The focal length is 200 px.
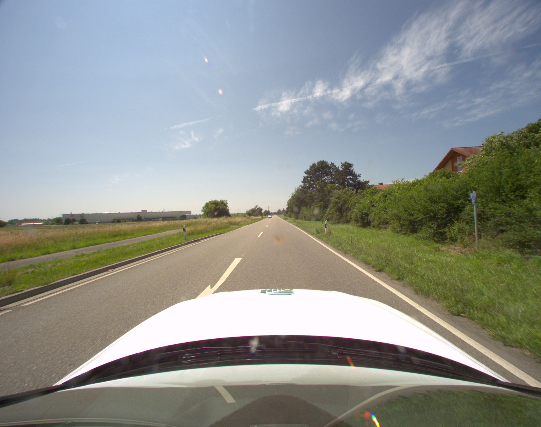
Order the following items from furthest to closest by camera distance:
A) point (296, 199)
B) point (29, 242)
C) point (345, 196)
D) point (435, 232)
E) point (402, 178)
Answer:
point (296, 199)
point (345, 196)
point (402, 178)
point (29, 242)
point (435, 232)

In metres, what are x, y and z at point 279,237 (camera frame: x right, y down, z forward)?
(0.39, 1.65, 13.47)

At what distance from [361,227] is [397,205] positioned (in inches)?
205

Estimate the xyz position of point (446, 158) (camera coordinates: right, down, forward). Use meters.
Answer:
(24.59, -7.55, 28.89)

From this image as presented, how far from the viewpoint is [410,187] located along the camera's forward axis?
1646 centimetres

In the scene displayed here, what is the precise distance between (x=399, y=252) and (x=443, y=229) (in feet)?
11.0

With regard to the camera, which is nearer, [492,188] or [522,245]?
[522,245]

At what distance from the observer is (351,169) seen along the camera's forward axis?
1390 inches

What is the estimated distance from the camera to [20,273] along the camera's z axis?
17.2 ft

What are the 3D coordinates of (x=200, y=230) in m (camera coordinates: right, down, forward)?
(-6.74, 1.70, 18.62)

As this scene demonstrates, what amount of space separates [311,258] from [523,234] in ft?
19.3

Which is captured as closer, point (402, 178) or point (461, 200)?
point (461, 200)

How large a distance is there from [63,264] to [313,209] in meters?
38.1

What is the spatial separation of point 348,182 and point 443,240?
2920 centimetres

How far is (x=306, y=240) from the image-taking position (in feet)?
38.0

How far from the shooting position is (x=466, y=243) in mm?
7208

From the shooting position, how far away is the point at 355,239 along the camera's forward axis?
11303 millimetres

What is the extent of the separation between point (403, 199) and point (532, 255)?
6469 millimetres

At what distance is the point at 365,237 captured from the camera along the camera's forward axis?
11875mm

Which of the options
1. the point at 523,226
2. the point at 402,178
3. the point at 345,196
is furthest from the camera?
the point at 345,196

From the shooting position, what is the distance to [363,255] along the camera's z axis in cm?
662

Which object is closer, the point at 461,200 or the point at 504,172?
the point at 504,172

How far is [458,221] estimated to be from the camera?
8.55 m
